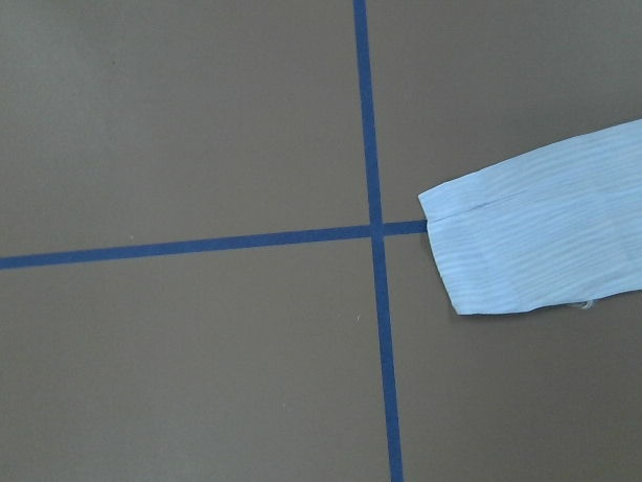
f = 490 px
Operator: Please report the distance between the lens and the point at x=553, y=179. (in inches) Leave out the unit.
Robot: 14.8
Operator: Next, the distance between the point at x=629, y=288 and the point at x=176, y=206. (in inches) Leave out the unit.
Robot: 14.2
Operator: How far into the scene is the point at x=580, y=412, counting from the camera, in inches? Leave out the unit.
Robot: 14.5
